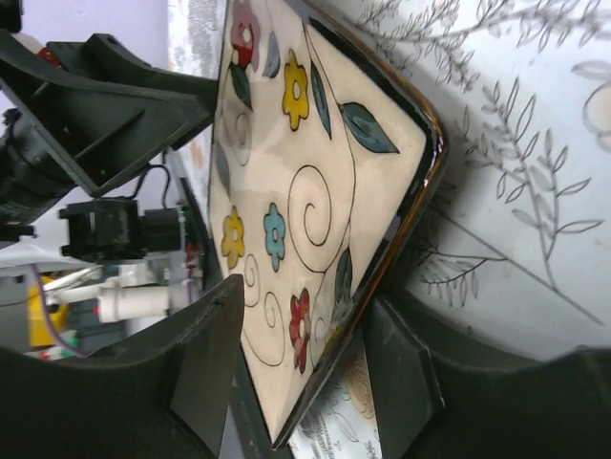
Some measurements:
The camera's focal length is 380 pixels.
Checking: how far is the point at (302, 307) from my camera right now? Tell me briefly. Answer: 17.9 centimetres from the camera.
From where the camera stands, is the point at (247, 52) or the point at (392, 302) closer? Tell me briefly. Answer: The point at (392, 302), by the look of it.
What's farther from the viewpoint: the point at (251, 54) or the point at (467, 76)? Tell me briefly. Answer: The point at (251, 54) is further away.
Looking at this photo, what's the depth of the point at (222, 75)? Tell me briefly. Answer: I'd say 26.1 centimetres.
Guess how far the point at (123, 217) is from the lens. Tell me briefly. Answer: It's roughly 46.9 centimetres from the lens.
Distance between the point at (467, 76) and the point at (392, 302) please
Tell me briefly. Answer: I'd say 6.6 centimetres.
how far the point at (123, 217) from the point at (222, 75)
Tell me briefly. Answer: 28.4 centimetres or so.
